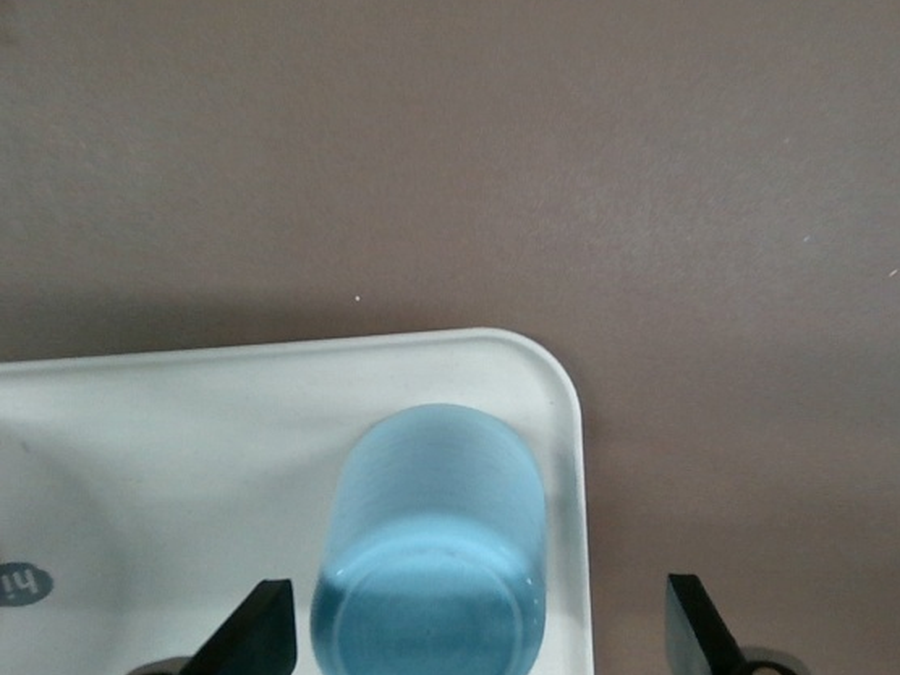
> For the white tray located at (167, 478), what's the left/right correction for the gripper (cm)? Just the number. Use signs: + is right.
-11.3
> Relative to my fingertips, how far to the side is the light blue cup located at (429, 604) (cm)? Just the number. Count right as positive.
-1.1
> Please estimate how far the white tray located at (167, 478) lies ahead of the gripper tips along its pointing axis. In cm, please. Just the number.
5.3
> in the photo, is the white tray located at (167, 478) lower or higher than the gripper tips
higher
